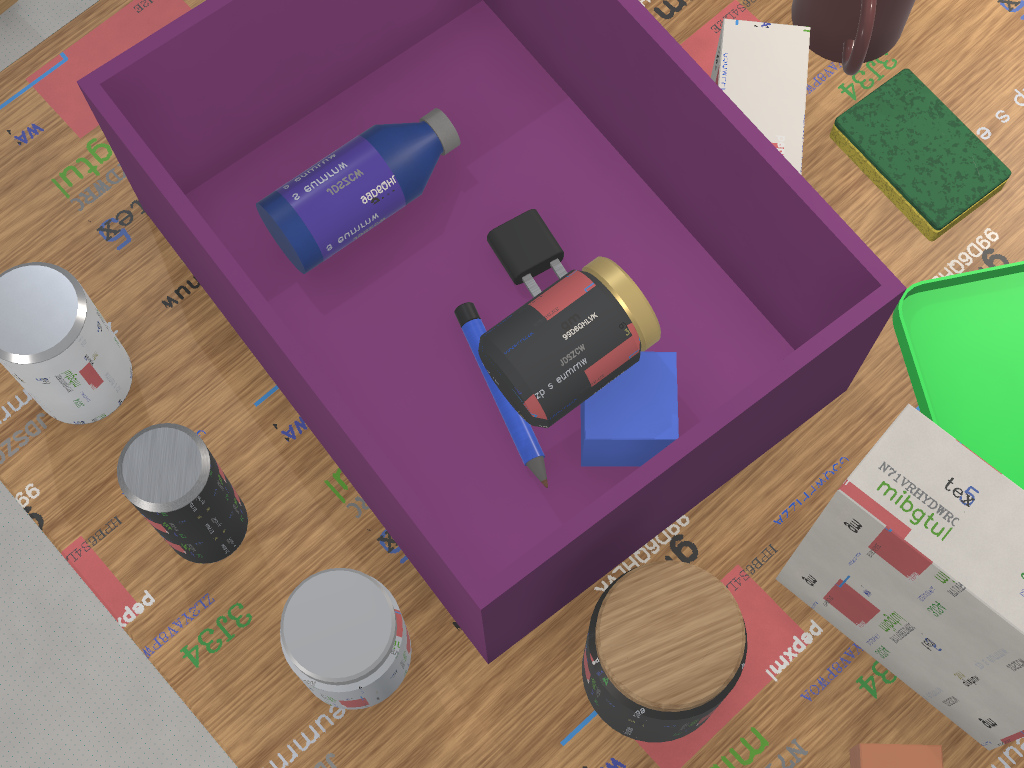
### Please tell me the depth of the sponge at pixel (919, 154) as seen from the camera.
1050 millimeters.

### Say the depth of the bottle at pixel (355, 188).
1008 millimeters.

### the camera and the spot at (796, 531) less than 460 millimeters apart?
No.

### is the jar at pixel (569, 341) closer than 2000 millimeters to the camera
Yes.

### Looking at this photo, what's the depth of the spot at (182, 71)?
950 millimeters.

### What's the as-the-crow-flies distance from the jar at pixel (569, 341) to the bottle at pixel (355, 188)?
207 millimeters.

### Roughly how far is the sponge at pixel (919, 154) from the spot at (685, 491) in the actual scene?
312 millimeters.

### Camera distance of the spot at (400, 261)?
1049 millimeters.

